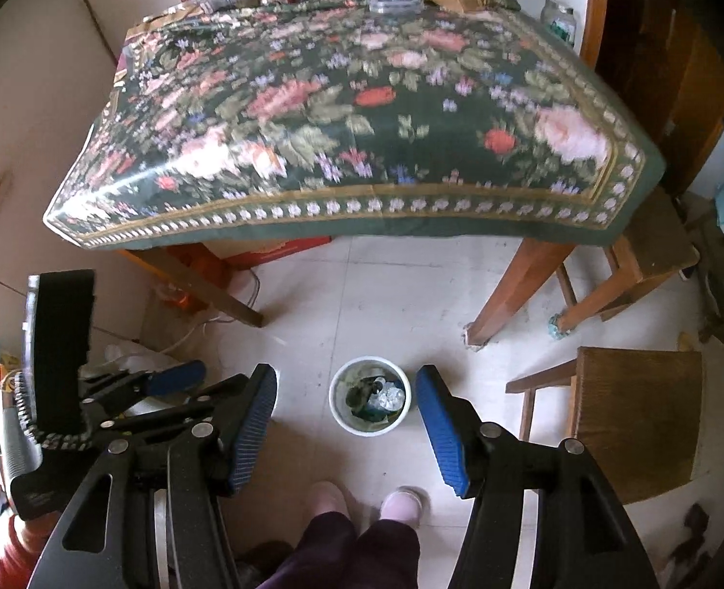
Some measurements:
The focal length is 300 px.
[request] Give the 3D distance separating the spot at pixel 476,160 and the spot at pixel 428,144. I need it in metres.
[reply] Around 0.032 metres
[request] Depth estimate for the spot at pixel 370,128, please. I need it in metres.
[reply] Around 0.159 metres
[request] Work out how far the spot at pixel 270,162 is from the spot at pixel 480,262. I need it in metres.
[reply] Around 0.827 metres
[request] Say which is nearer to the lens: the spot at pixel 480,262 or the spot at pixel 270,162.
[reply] The spot at pixel 270,162
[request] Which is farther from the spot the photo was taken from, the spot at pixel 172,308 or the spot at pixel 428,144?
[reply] The spot at pixel 172,308
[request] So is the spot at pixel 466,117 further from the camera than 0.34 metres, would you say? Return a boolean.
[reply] False
